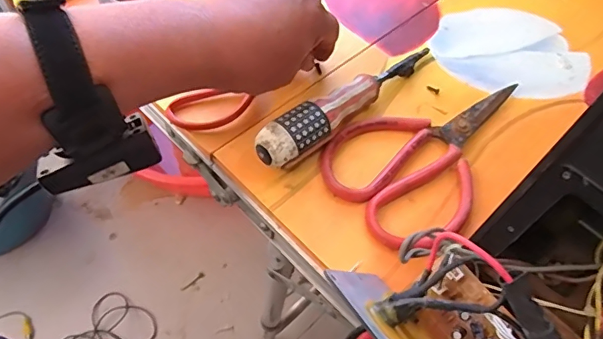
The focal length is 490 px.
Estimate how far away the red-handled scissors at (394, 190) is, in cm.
37.5
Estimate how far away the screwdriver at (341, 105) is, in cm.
37.9
